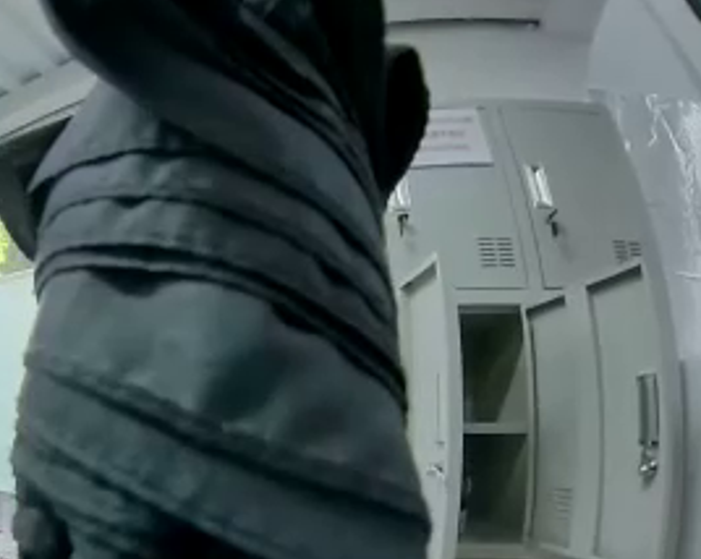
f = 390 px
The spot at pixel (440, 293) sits fifty-seven centimetres from the camera.
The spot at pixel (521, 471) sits seventy-one centimetres from the camera.
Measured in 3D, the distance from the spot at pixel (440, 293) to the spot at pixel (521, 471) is forty centimetres.
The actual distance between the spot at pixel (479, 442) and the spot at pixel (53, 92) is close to two hundred twenty-three centimetres.
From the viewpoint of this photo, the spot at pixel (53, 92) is one hundred fifty-nine centimetres away.
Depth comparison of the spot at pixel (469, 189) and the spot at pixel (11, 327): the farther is the spot at pixel (11, 327).
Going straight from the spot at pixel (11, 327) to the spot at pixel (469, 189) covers two hundred ten centimetres.
